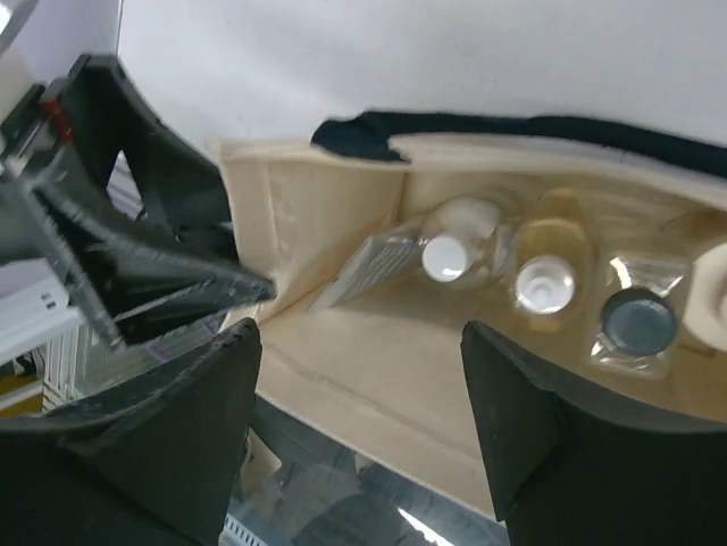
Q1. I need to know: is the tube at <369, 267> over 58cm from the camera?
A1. No.

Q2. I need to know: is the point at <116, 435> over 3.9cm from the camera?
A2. Yes.

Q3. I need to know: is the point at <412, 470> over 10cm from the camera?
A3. Yes.

